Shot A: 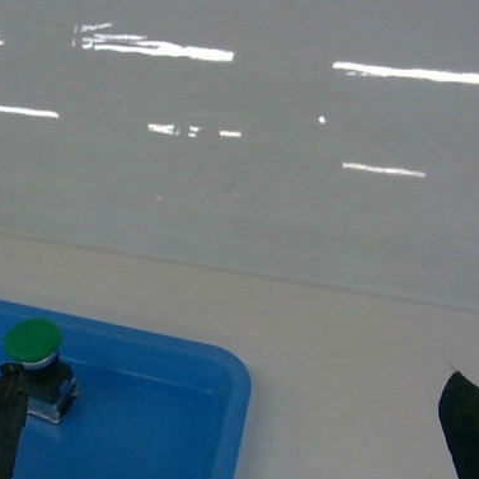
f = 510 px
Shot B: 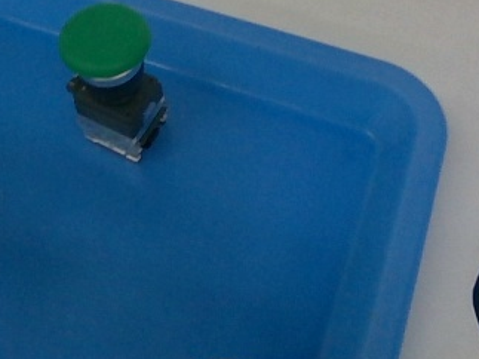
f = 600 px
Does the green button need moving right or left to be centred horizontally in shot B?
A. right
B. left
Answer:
A.
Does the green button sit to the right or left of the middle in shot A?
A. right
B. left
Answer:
B.
